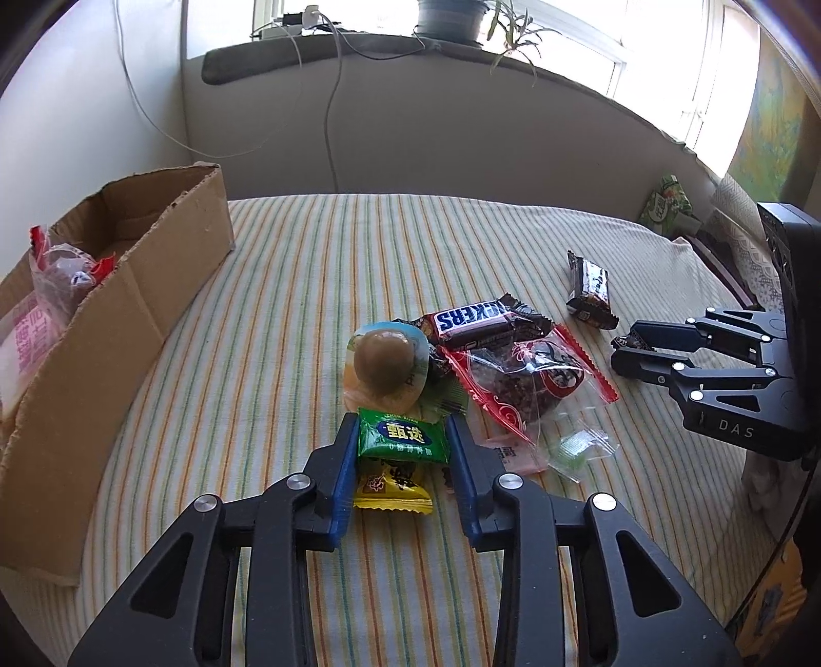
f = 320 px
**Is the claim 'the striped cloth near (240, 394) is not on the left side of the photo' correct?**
No

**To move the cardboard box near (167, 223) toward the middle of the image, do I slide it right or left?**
Right

